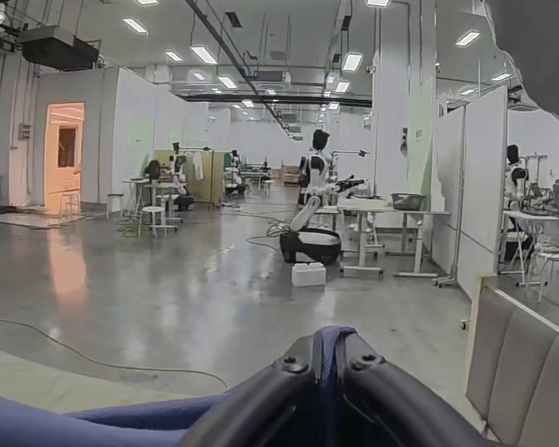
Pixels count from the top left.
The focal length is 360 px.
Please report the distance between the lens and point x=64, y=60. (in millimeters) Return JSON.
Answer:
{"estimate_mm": 6018}
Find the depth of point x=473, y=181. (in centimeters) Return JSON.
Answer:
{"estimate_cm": 274.4}
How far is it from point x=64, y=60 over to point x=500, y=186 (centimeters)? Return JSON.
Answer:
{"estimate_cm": 775.2}
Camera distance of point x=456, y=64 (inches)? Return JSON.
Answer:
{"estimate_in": 271.7}
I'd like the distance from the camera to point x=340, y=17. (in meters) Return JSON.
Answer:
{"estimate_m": 6.077}
